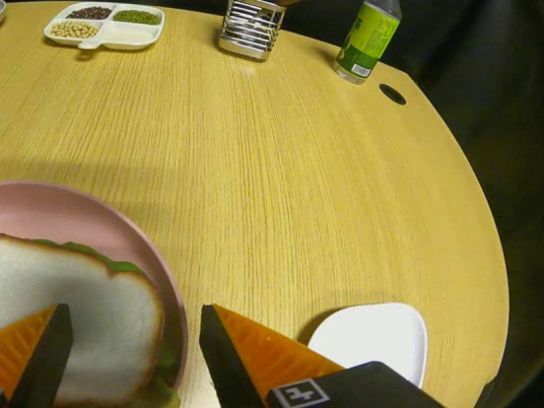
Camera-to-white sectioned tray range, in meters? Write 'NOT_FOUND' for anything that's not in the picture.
0.322
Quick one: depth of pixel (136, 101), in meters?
0.284
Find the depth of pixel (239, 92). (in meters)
0.350
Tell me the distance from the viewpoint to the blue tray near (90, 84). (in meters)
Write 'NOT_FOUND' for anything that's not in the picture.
NOT_FOUND
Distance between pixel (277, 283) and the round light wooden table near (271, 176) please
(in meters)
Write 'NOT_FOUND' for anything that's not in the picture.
0.109
